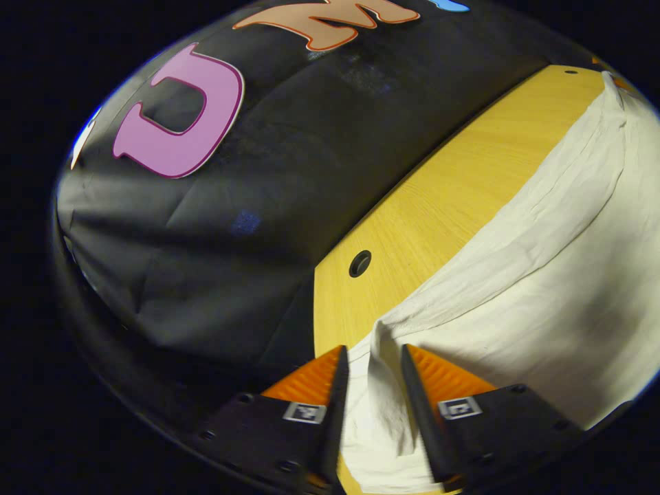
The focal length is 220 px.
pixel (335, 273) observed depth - 39.3 cm
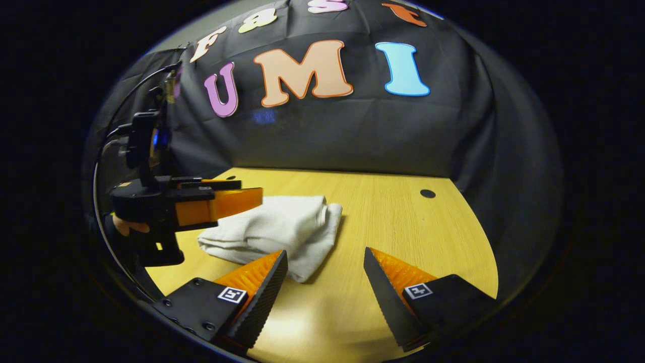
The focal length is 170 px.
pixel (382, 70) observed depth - 37.2 cm
